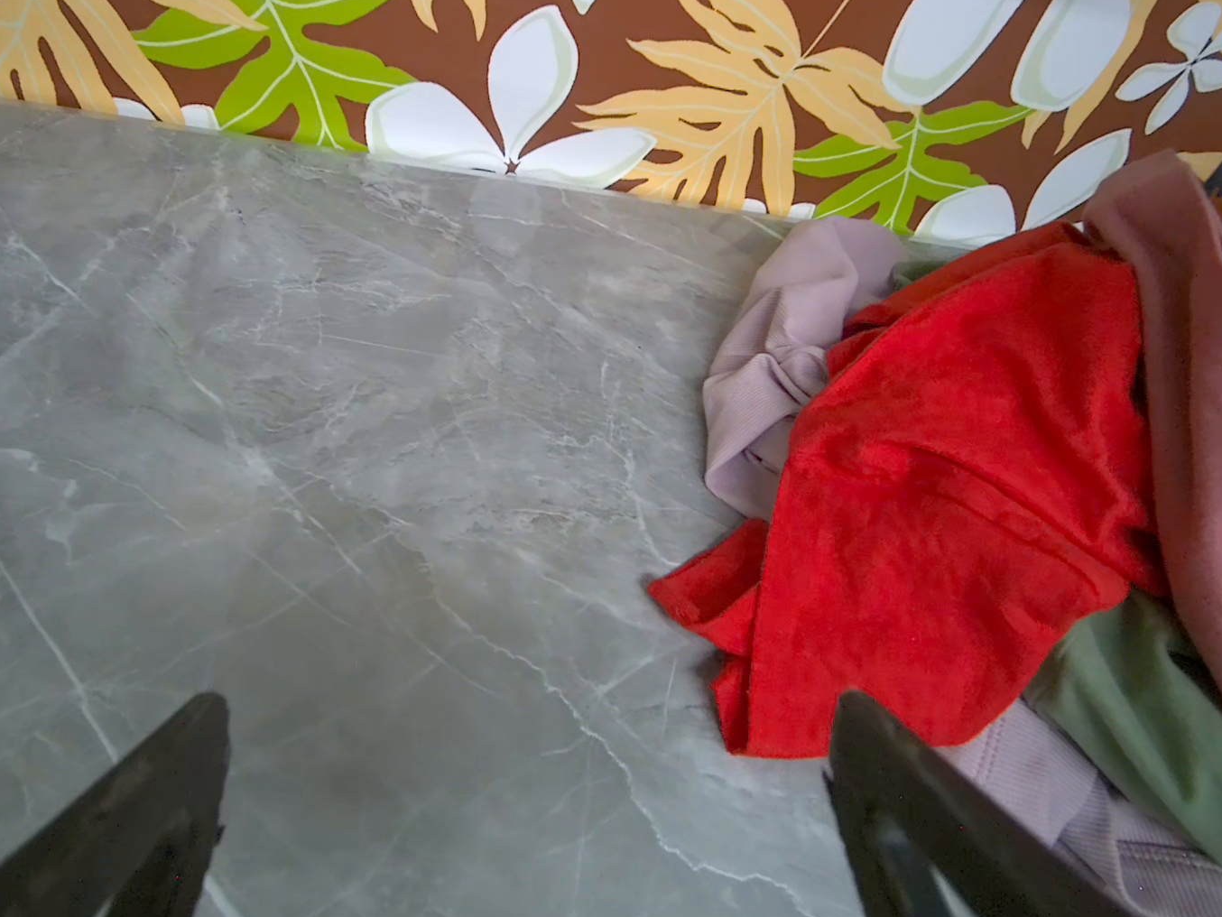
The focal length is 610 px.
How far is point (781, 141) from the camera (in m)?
0.504
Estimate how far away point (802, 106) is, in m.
0.483
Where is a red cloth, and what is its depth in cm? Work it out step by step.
Location: (961, 515)
Endpoints: (719, 676), (1139, 358)
Span in the image = √((1139 − 719)² + (676 − 358)²) = 527 px
True span ≈ 19.9 cm
Distance from the camera = focal length × true span / span in the image = 610 × 19.9 / 527 = 23.0 cm
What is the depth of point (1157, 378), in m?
0.228
